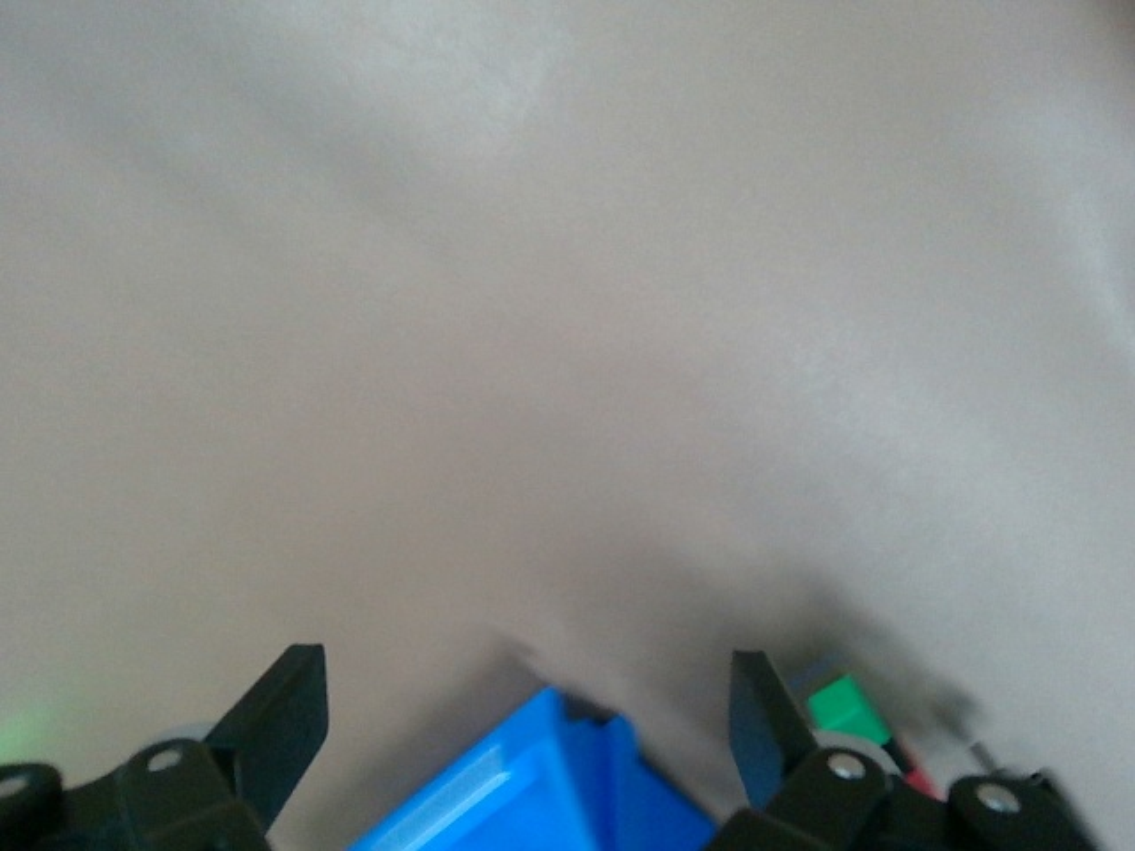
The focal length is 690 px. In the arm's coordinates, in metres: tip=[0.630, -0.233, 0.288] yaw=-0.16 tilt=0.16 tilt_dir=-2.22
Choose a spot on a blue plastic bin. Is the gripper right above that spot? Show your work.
Blue plastic bin: at (554, 780)
Spot straight below the gripper: (589, 432)
Error right in the picture: about -0.018 m
Error up in the picture: about -0.190 m
Picture right, in the arm's axes = (cos(yaw), sin(yaw)) = (cos(-0.16), sin(-0.16)) = (0.987, -0.159)
Picture up, in the arm's axes = (-sin(yaw), cos(yaw)) = (0.159, 0.987)
Move = error right * picture right + error up * picture up = -0.018 * (0.987, -0.159) + (-0.190) * (0.159, 0.987) = (-0.048, -0.185) m
Target = tip + move = (0.630, -0.233) + (-0.048, -0.185) = (0.582, -0.418) m
Distance to move = sqrt((-0.048)^2 + (-0.185)^2) = 0.191 m
Lined up (within 0.02 m)? 0.191 >= 0.02, so no
